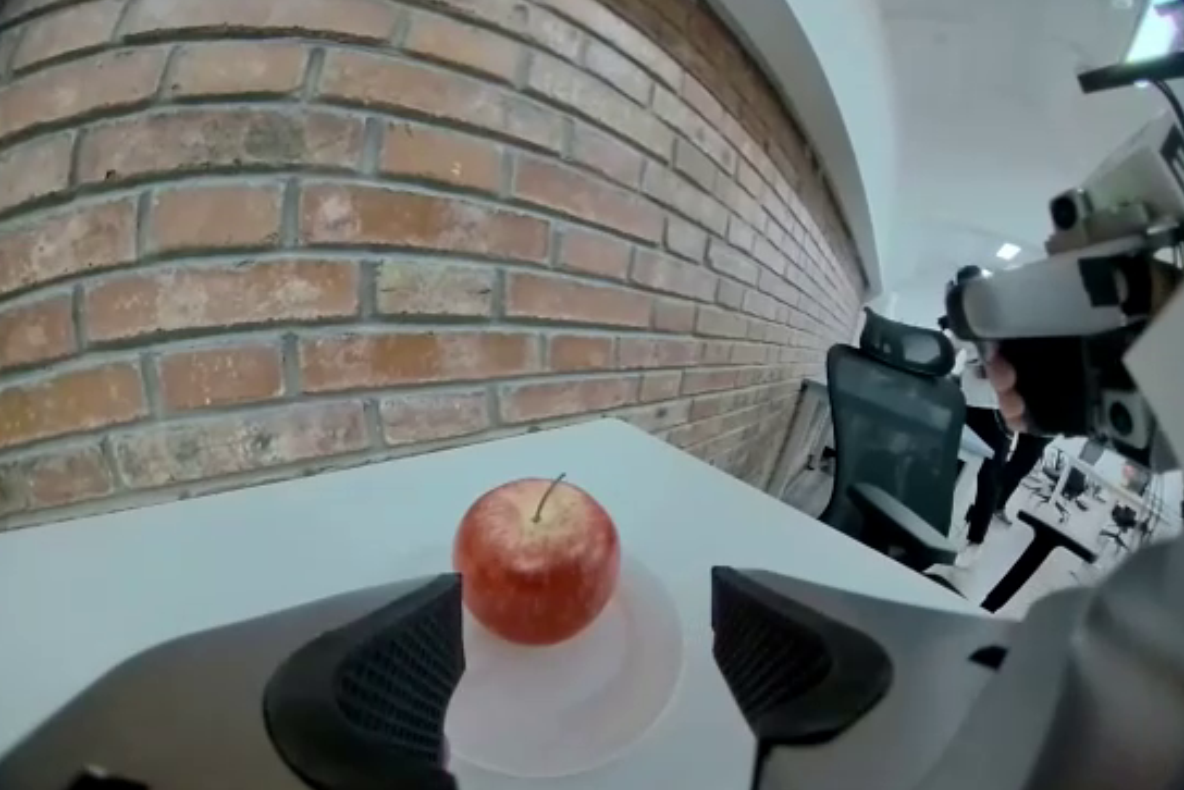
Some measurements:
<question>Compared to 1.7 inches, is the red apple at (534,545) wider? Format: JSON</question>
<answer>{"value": true}</answer>
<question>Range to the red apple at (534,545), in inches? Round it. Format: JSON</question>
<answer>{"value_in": 5}</answer>
